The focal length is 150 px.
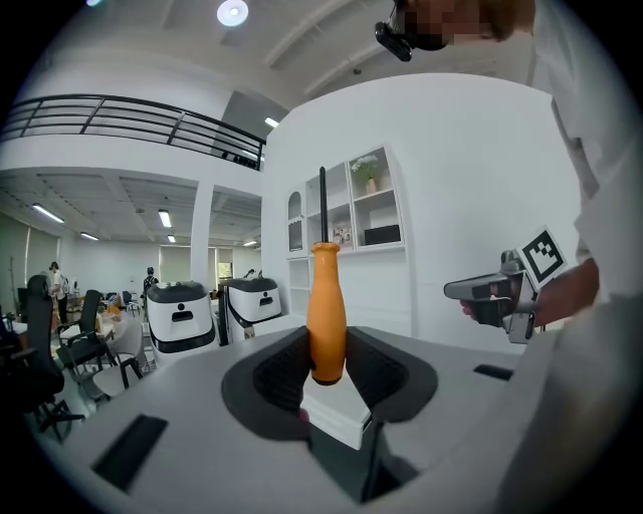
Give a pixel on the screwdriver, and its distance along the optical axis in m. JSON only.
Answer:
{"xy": [326, 311], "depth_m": 0.102}

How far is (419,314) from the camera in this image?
0.82m

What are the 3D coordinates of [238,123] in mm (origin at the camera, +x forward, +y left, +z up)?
(2592, 1996, 3065)

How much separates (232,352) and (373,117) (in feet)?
5.36

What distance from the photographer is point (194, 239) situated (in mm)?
1478

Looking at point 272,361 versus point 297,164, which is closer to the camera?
point 272,361

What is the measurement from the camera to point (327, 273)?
4.22 inches

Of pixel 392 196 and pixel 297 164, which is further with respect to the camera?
pixel 297 164

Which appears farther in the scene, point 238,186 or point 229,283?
point 238,186

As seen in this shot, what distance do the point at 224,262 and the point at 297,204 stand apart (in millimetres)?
5825

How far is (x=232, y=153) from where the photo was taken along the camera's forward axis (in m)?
1.95

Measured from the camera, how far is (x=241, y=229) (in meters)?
4.32

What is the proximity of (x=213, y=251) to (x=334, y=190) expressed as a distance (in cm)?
618.8

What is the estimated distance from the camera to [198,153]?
4.738ft

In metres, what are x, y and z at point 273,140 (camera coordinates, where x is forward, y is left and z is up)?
(2.121, 0.848, 1.938)

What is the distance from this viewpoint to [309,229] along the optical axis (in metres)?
1.17

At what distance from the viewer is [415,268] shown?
0.86m

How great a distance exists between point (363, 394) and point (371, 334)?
42mm
